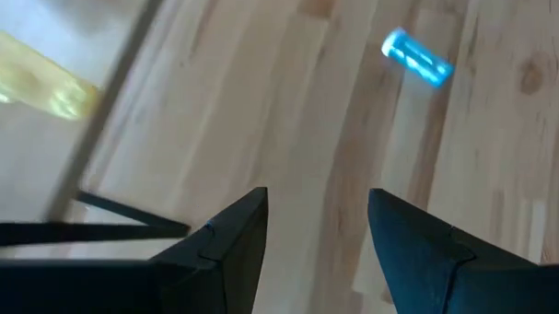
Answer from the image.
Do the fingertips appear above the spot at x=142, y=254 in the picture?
yes
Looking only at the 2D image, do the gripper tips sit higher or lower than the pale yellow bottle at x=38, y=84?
lower
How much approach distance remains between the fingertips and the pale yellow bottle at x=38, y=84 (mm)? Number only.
69
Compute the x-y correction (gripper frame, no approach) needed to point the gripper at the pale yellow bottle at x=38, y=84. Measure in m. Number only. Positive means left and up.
(0.153, 0.034)
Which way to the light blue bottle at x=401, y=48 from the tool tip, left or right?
right
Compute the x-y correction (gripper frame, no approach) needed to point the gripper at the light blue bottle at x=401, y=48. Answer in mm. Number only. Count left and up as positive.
(-87, 51)
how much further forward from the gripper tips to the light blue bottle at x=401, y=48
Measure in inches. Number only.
7.7
